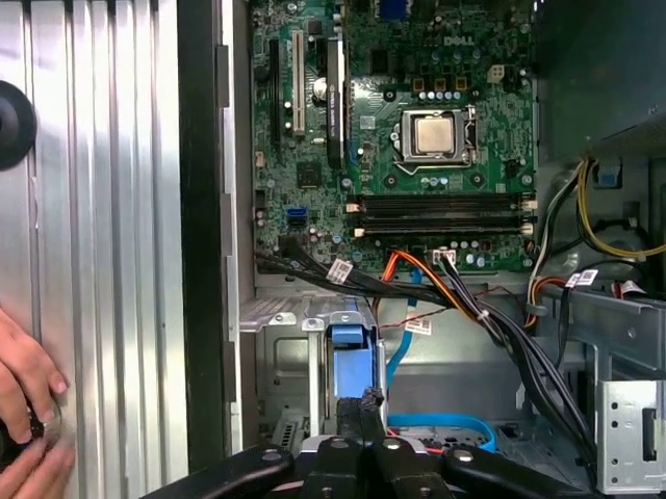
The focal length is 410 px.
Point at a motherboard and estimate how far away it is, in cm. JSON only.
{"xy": [393, 104], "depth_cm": 35.7}
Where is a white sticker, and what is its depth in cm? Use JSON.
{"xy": [338, 272], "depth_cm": 29.1}
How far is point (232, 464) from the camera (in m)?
0.11
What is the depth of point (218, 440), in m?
0.21
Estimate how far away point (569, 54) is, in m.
0.31
